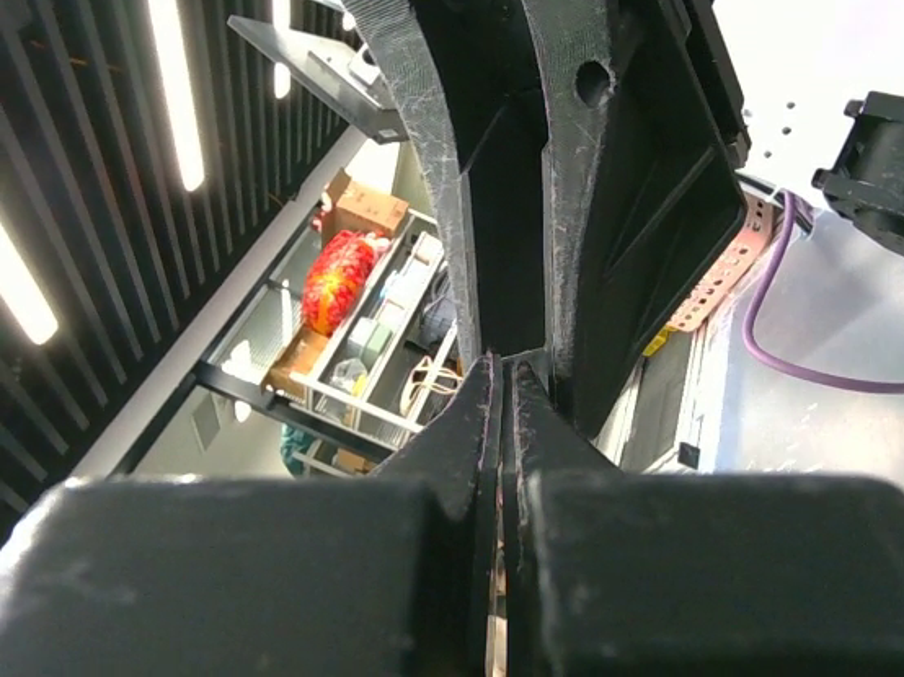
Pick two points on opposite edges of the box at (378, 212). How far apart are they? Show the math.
Physical size ≈ 42.8 cm
Edge pixels: (331, 207), (406, 216)
Apparent size = √((406 - 331)² + (216 - 207)²) = 76 px
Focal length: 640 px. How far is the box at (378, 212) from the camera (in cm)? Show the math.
Depth = focal length · physical size / apparent size = 640 · 42.8 / 76 = 360.4 cm
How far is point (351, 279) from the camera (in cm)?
342.4
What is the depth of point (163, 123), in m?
3.07
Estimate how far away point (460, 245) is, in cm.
16.5
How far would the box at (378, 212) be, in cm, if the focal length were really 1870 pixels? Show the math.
Depth = focal length · physical size / apparent size = 1870 · 42.8 / 76 = 1053.1 cm
